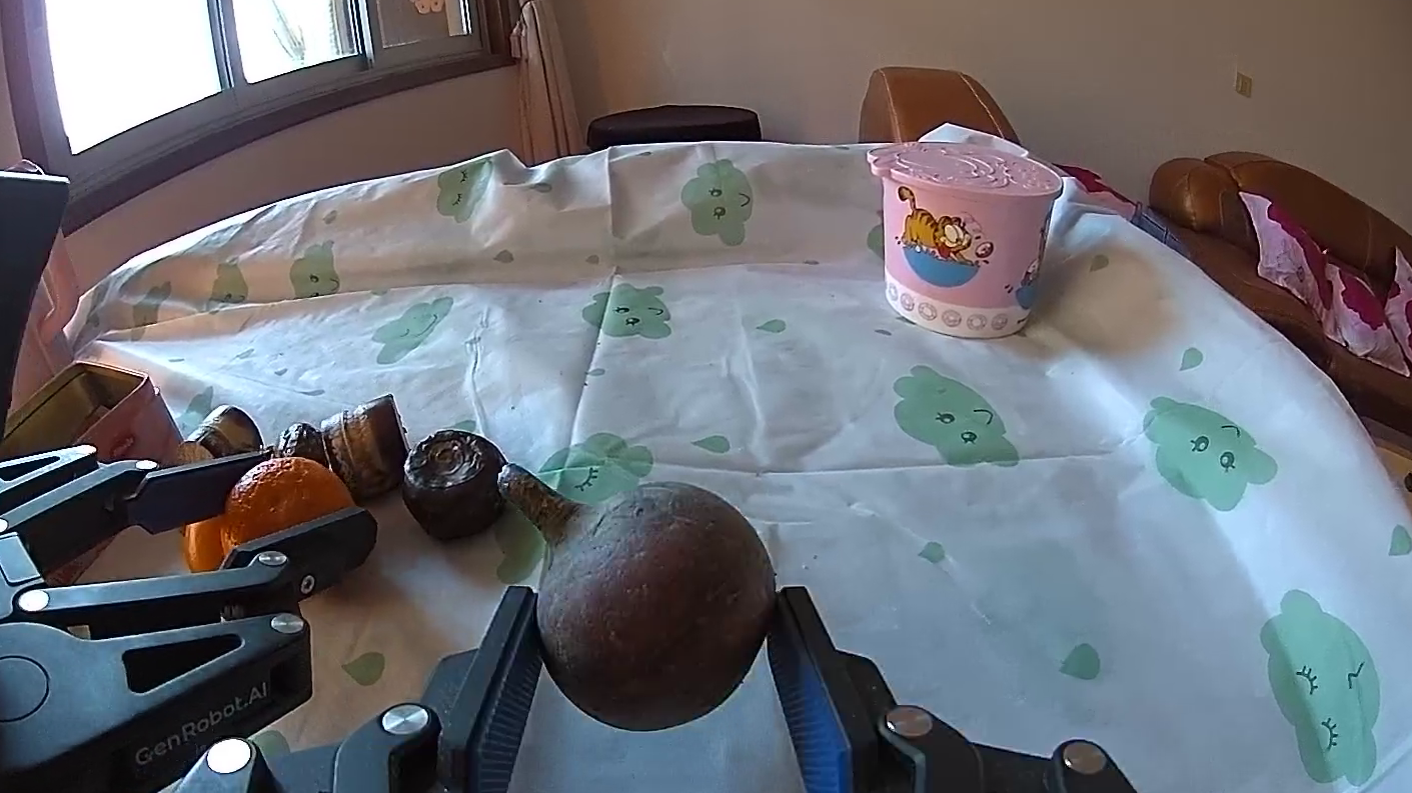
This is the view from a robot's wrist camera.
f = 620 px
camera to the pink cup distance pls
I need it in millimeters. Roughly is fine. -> 239mm
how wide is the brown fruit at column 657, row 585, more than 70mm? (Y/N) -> N
